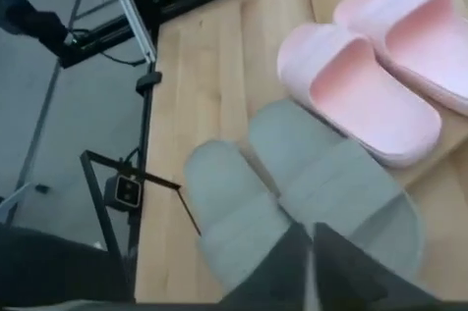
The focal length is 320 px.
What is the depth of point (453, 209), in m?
0.349
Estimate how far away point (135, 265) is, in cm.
47.9
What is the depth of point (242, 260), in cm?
31.6
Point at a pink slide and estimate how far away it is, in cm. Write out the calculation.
Location: (334, 77)
Edges: (330, 122), (383, 69)
Size in pixels = √((383 - 330)² + (122 - 69)²) = 75 px
True size ≈ 8.6 cm
Depth = focal length × true size / size in pixels = 320 × 8.6 / 75 = 36.7 cm
